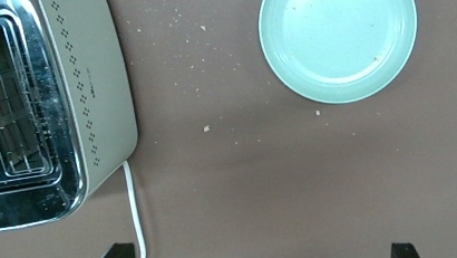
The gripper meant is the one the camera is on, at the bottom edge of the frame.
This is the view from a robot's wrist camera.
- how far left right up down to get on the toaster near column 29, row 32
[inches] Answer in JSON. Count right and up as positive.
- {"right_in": -8.8, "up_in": 3.6}
